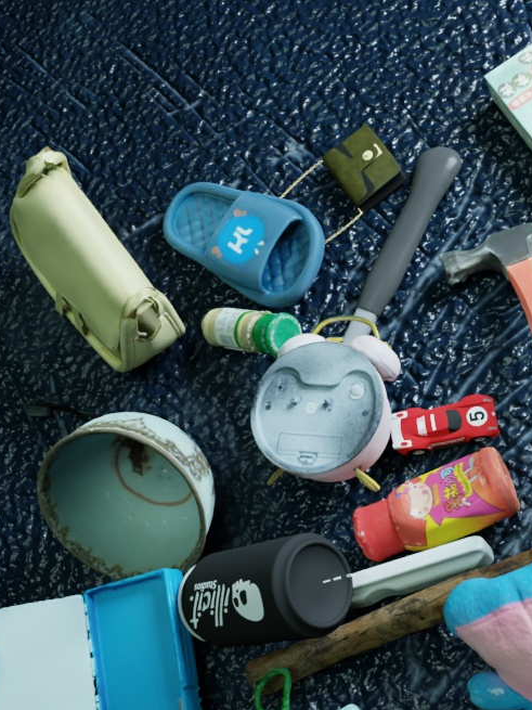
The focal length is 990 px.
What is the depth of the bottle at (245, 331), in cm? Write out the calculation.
Edges: (201, 323), (301, 333)
Physical size across the view ≈ 9.4 cm
Apparent size = √((301 - 201)² + (333 - 323)²) = 100 px
Depth = focal length × physical size / apparent size = 990 × 9.4 / 100 = 93.1 cm
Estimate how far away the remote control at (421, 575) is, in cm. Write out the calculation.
Edges: (353, 592), (492, 549)
Physical size across the view ≈ 11.8 cm
Apparent size = √((492 - 353)² + (592 - 549)²) = 145 px
Depth = focal length × physical size / apparent size = 990 × 11.8 / 145 = 80.6 cm
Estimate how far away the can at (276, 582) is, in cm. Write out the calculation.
Edges: (178, 611), (350, 577)
Physical size across the view ≈ 14.2 cm
Apparent size = √((350 - 178)² + (611 - 577)²) = 175 px
Depth = focal length × physical size / apparent size = 990 × 14.2 / 175 = 80.3 cm
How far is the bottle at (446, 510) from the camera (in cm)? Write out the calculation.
Edges: (358, 543), (511, 477)
Physical size across the view ≈ 13.8 cm
Apparent size = √((511 - 358)² + (543 - 477)²) = 167 px
Depth = focal length × physical size / apparent size = 990 × 13.8 / 167 = 81.8 cm
